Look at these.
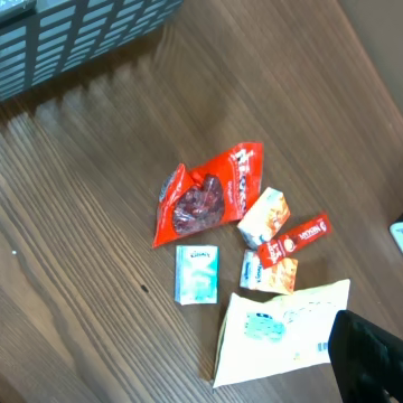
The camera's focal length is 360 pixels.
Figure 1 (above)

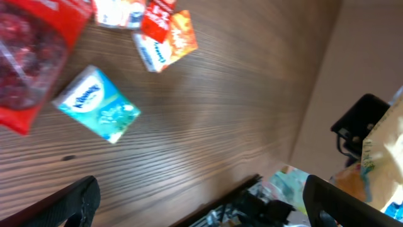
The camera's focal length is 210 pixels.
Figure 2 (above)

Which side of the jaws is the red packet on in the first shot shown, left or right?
Right
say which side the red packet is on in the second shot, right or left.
Left
